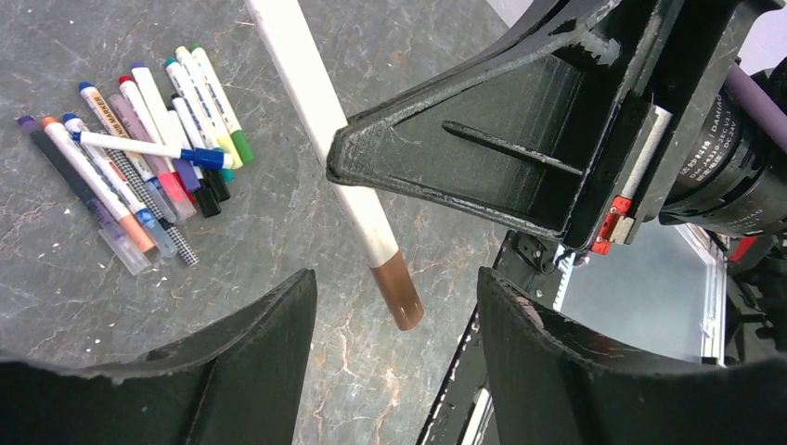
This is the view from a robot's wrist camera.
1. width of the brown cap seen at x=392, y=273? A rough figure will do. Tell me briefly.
Looks like 1 centimetre.
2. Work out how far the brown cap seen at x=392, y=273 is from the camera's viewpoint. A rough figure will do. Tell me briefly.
It's about 14 centimetres away.
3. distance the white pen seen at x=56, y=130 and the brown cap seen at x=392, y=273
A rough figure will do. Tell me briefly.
It comes to 32 centimetres.
